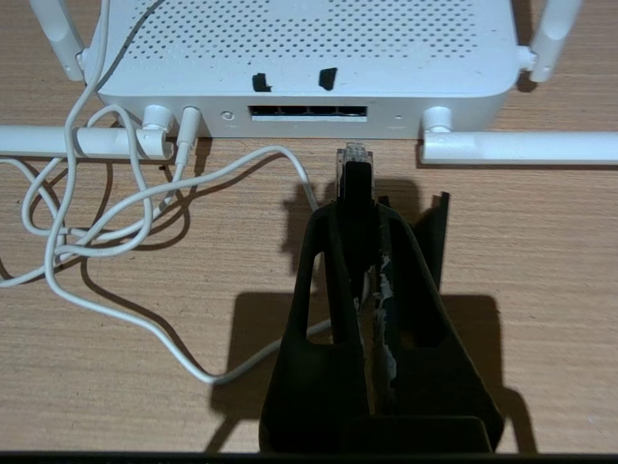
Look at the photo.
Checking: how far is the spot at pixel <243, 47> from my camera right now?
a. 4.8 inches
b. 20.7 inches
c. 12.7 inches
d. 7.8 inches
d.
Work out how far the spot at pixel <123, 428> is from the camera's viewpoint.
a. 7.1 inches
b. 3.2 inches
a.
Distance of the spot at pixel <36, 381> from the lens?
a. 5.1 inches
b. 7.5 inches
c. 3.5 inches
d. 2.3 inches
b.
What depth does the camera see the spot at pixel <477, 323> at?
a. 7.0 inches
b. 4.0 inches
a.
